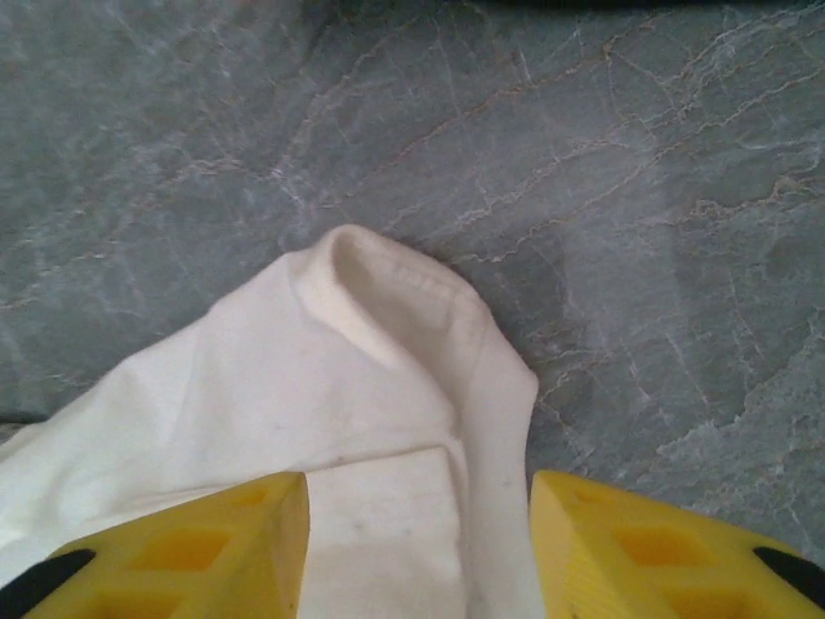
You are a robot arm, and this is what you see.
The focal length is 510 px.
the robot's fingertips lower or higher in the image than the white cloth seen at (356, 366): lower
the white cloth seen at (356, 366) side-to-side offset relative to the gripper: 2.2 cm left
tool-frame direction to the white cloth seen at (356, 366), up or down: down
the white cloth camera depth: 17.7 cm
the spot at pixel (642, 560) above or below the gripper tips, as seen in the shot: below
